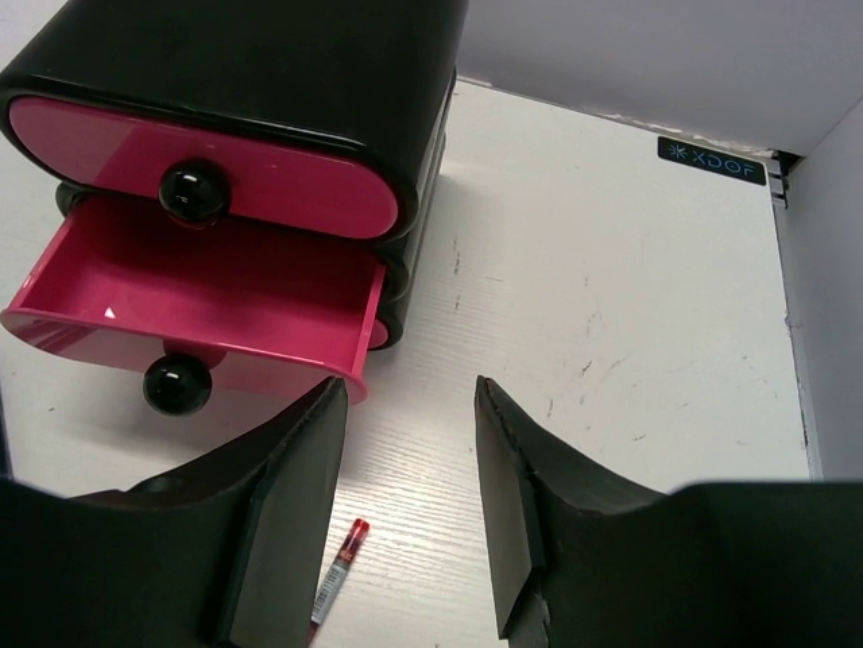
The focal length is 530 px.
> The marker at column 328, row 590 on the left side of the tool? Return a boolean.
True
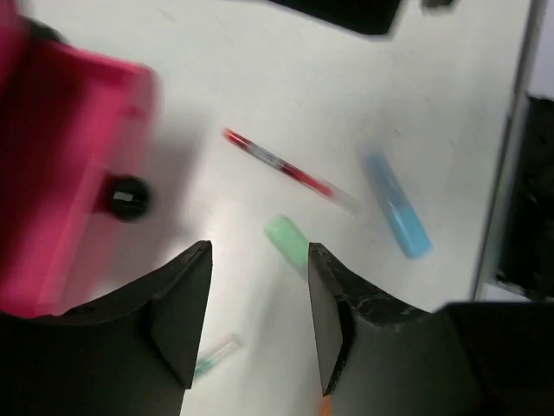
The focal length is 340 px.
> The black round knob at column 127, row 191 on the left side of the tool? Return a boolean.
True
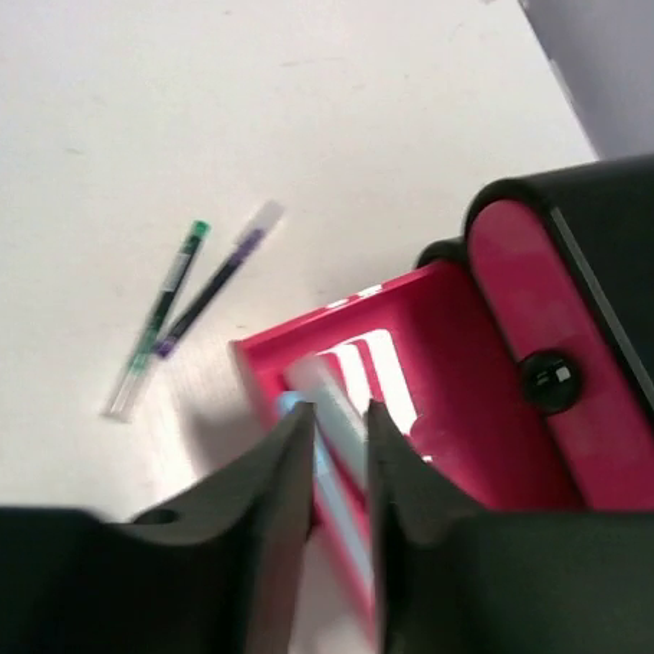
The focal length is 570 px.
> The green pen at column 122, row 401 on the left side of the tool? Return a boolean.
True
